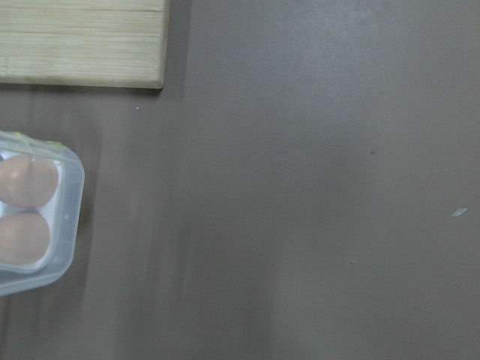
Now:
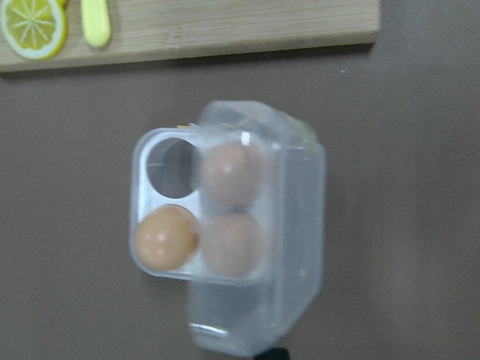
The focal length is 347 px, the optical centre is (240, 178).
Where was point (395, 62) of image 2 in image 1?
[175, 106]
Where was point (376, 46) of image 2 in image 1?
[163, 91]
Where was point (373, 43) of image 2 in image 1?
[161, 89]
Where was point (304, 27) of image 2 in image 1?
[103, 71]
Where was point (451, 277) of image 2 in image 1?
[201, 272]
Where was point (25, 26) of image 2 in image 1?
out of view
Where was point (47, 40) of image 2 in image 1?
out of view
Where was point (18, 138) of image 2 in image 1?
out of view
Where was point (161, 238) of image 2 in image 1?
out of view
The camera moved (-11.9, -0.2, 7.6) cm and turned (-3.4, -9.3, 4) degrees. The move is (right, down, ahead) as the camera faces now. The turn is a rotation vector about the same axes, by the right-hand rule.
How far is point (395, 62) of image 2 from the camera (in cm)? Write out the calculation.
Same point in image 1: (175, 106)
Lens distortion: small
Without the rotation = (175, 106) rotated by (3.4, 9.3, -4) degrees = (226, 88)
Shift in x = 226 - 395 = -169 px
Pixels from centre = 226 - 240 = -14 px
Depth = (focal length * move right - pixels from centre * move ahead) / shift = (347 * (-11.9) - (-14) * 7.6) / (-169) = (-4129.3 - (-106.4)) / (-169) = -4022.9 / (-169) = 23.8 cm
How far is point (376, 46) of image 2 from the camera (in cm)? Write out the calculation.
Same point in image 1: (163, 91)
Lens distortion: small
Without the rotation = (163, 91) rotated by (3.4, 9.3, -4) degrees = (213, 75)
Shift in x = 213 - 376 = -163 px
Pixels from centre = 213 - 240 = -27 px
Depth = (focal length * move right - pixels from centre * move ahead) / shift = (347 * (-11.9) - (-27) * 7.6) / (-163) = (-4129.3 - (-205.2)) / (-163) = -3924.1 / (-163) = 24.1 cm
